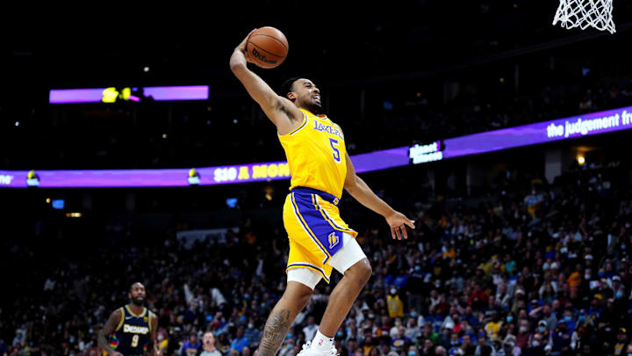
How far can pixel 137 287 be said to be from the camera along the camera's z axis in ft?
33.0

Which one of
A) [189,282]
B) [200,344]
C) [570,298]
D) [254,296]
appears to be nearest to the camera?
[570,298]

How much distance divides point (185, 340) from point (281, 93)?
14703 millimetres

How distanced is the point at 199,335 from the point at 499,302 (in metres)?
8.04

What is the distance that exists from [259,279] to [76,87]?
55.7 feet

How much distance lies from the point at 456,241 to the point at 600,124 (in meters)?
5.61

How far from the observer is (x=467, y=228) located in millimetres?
20938

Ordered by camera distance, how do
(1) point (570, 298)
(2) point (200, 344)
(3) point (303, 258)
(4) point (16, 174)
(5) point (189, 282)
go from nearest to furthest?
(3) point (303, 258) → (1) point (570, 298) → (2) point (200, 344) → (5) point (189, 282) → (4) point (16, 174)

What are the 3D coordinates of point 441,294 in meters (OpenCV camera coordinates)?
(2.72, 2.52, 16.75)

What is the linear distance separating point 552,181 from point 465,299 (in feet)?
36.9

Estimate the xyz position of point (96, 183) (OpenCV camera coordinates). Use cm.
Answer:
(-968, 23, 3412)

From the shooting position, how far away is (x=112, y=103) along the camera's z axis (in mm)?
35688

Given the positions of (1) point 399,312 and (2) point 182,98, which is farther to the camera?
(2) point 182,98

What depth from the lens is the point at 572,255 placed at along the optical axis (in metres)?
16.2

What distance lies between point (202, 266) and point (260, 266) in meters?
3.08

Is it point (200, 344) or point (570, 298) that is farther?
point (200, 344)

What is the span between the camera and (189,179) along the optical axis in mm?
32969

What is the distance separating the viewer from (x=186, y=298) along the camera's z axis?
24078 mm

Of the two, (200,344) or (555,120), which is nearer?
(200,344)

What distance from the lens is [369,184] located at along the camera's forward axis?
1239 inches

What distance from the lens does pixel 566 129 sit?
23203mm

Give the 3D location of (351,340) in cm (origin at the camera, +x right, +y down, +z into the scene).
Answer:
(71, 323, 1542)

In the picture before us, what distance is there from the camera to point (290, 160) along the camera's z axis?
18.6ft
